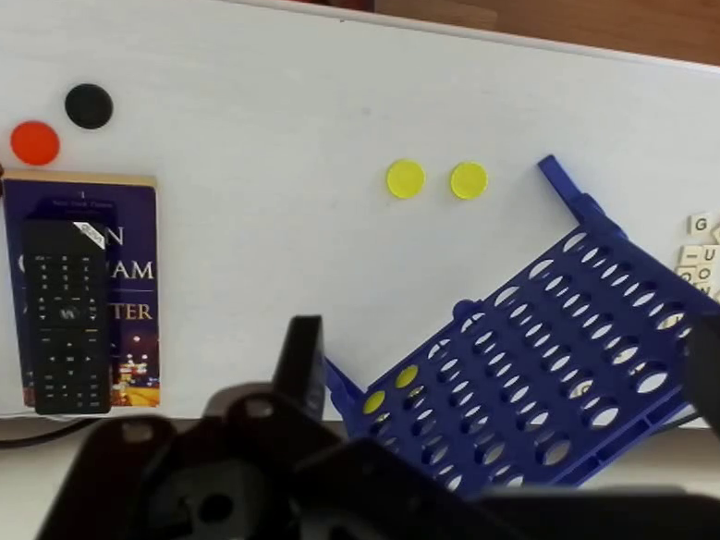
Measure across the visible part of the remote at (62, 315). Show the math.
Physical size ≈ 6.2 cm
Edges: (26, 317), (108, 314)
Size in pixels = √((108 − 26)² + (317 − 314)²) = 82 px
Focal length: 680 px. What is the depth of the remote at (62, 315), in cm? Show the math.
Depth = focal length × physical size / size in pixels = 680 × 6.2 / 82 = 51.4 cm
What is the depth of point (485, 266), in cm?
60.4
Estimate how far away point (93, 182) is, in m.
0.52
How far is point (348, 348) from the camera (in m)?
0.61
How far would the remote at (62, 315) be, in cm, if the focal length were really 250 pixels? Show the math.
Depth = focal length × physical size / size in pixels = 250 × 6.2 / 82 = 18.9 cm
